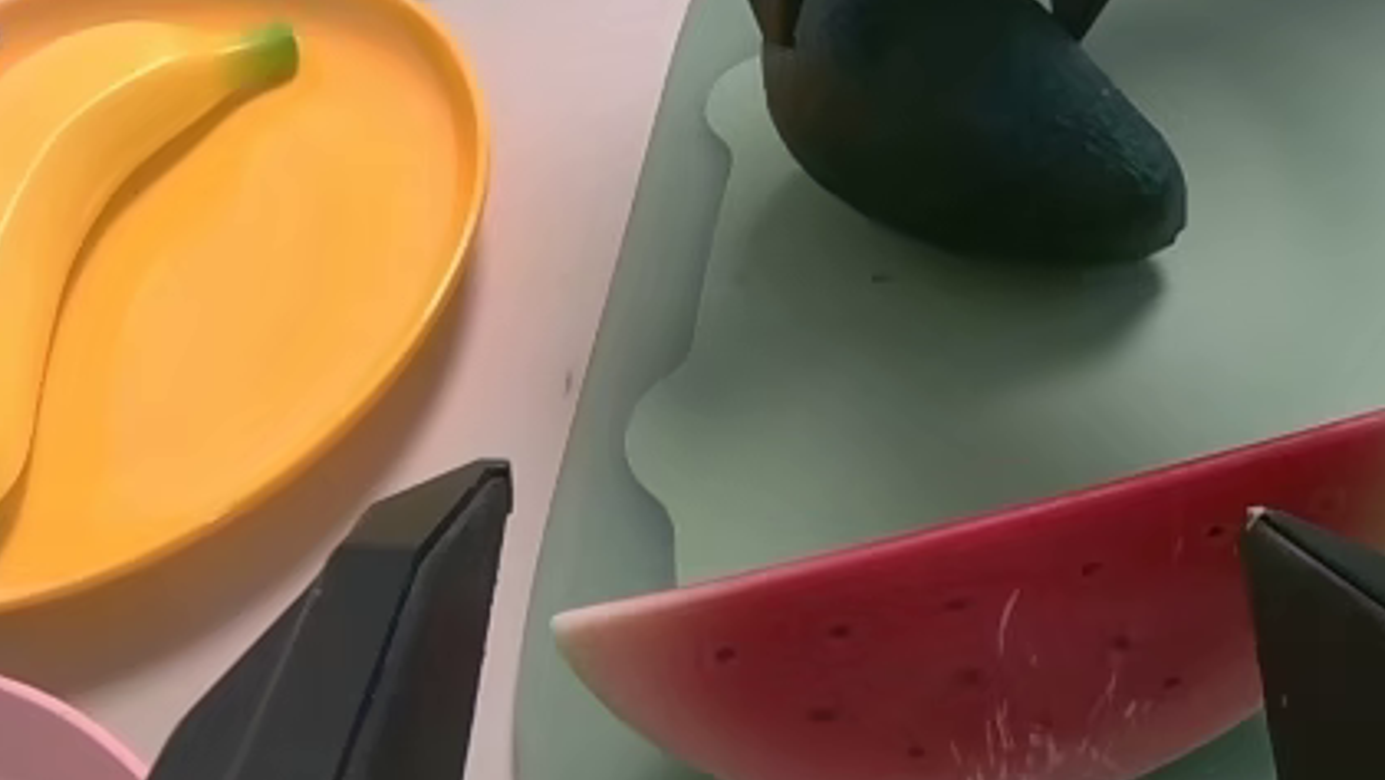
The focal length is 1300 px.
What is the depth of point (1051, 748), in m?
0.179
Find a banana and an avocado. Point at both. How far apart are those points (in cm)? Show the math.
Banana: pixel (24, 176), depth ≈ 27.5 cm
Avocado: pixel (932, 93), depth ≈ 22.6 cm
Difference across the image ≈ 18.7 cm
Depth difference = 27.5 - 22.6 = 4.9 cm
Straight-line distance = sqrt(difference across the image^2 + depth difference^2) = sqrt(18.7^2 + 4.9^2) = 19.3 cm
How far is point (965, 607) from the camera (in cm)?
16.1
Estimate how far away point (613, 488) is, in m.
0.239
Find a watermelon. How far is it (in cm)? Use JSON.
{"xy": [1018, 656], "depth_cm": 16.6}
